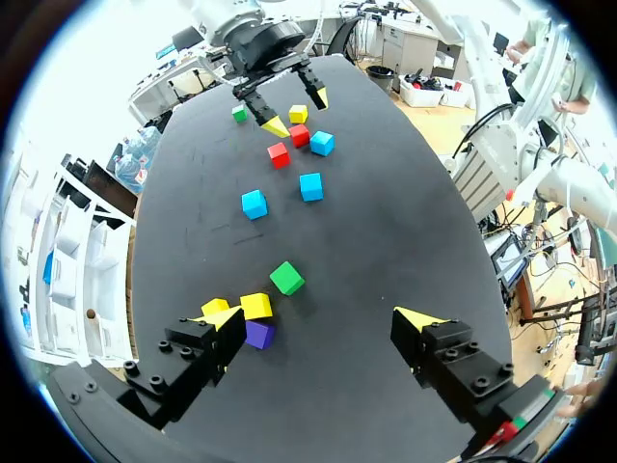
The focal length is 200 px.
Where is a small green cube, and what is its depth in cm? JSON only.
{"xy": [287, 280], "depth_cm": 24.6}
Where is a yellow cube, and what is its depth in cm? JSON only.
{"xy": [299, 113], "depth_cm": 36.2}
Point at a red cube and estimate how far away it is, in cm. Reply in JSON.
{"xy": [280, 156], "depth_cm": 32.3}
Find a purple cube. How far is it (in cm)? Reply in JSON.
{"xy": [260, 333], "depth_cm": 22.3}
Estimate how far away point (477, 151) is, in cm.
42.6
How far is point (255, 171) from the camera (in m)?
0.350
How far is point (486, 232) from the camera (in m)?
0.819
